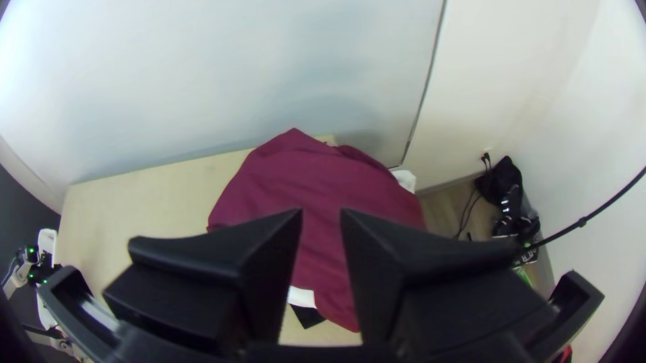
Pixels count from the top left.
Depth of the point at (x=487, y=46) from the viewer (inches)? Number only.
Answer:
18.2
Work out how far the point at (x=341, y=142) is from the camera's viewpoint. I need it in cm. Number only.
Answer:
70.6
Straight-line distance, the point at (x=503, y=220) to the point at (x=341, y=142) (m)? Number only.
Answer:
1.314
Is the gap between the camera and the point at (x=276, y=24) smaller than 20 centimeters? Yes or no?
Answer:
No
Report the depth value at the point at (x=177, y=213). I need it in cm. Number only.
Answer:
46.1
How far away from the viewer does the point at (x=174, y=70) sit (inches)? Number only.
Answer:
15.6
